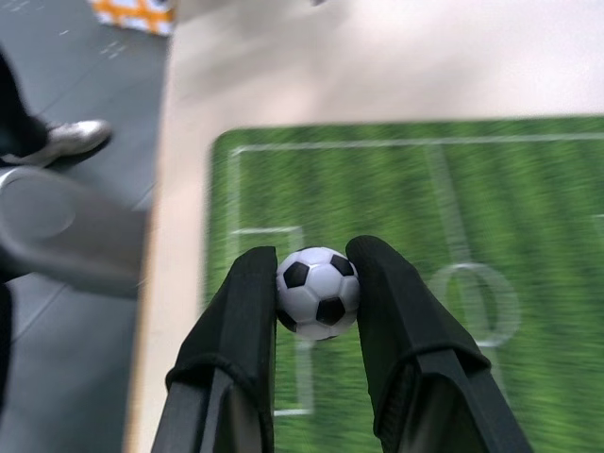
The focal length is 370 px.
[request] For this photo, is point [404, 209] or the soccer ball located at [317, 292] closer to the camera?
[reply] soccer ball located at [317, 292]
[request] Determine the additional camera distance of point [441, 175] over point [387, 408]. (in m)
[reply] 0.126
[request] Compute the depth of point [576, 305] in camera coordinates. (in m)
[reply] 0.163
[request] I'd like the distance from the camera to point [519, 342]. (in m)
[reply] 0.158
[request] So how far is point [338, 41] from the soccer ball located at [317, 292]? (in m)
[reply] 0.210
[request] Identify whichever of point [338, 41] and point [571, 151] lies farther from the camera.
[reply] point [338, 41]
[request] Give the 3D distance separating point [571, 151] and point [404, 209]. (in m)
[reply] 0.098
